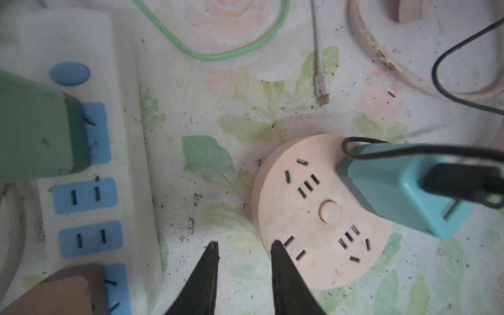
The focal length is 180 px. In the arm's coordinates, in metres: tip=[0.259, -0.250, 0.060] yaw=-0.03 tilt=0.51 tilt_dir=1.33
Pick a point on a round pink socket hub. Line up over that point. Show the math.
Round pink socket hub: pixel (314, 218)
Going straight down, the gripper lands at: (237, 221)
Gap right in the picture ~ 0.051 m
Gap up in the picture ~ 0.010 m
Picture right, in the arm's axes = (cos(yaw), sin(yaw)) = (cos(-0.03), sin(-0.03)) = (1.000, -0.030)
Picture up, in the arm's axes = (-sin(yaw), cos(yaw)) = (0.030, 1.000)
Move = gap right * picture right + gap up * picture up = 0.051 * (1.000, -0.030) + 0.010 * (0.030, 1.000) = (0.051, 0.008) m
Goal = tip + move = (0.259, -0.250) + (0.051, 0.008) = (0.310, -0.242) m
Length of the move = sqrt(0.051**2 + 0.008**2) = 0.052 m
Lined up before moving (within 0.02 m)? 0.052 >= 0.02, so no
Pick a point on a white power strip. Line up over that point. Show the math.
White power strip: pixel (126, 173)
Going straight down, the gripper lands at: (237, 221)
Gap right in the picture ~ -0.069 m
Gap up in the picture ~ 0.039 m
Picture right, in the arm's axes = (cos(yaw), sin(yaw)) = (cos(-0.03), sin(-0.03)) = (1.000, -0.030)
Picture up, in the arm's axes = (-sin(yaw), cos(yaw)) = (0.030, 1.000)
Move = gap right * picture right + gap up * picture up = -0.069 * (1.000, -0.030) + 0.039 * (0.030, 1.000) = (-0.068, 0.041) m
Goal = tip + move = (0.259, -0.250) + (-0.068, 0.041) = (0.191, -0.209) m
Length of the move = sqrt((-0.068)**2 + 0.041**2) = 0.079 m
Lined up before moving (within 0.02 m)? 0.079 >= 0.02, so no
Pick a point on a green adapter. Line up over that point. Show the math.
Green adapter: pixel (35, 131)
Going straight down, the gripper lands at: (237, 221)
Gap right in the picture ~ -0.091 m
Gap up in the picture ~ 0.058 m
Picture right, in the arm's axes = (cos(yaw), sin(yaw)) = (cos(-0.03), sin(-0.03)) = (1.000, -0.030)
Picture up, in the arm's axes = (-sin(yaw), cos(yaw)) = (0.030, 1.000)
Move = gap right * picture right + gap up * picture up = -0.091 * (1.000, -0.030) + 0.058 * (0.030, 1.000) = (-0.089, 0.061) m
Goal = tip + move = (0.259, -0.250) + (-0.089, 0.061) = (0.170, -0.189) m
Length of the move = sqrt((-0.089)**2 + 0.061**2) = 0.108 m
Lined up before moving (within 0.02 m)? 0.108 >= 0.02, so no
